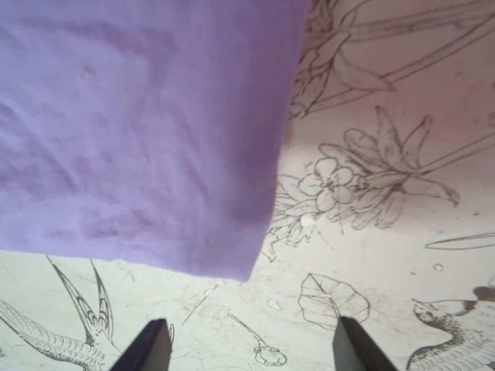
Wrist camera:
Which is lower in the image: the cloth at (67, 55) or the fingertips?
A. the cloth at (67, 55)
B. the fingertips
B.
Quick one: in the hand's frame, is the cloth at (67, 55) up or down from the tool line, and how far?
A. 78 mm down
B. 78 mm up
B.
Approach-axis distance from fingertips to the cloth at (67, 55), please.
21 mm.
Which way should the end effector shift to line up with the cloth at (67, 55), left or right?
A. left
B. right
A.
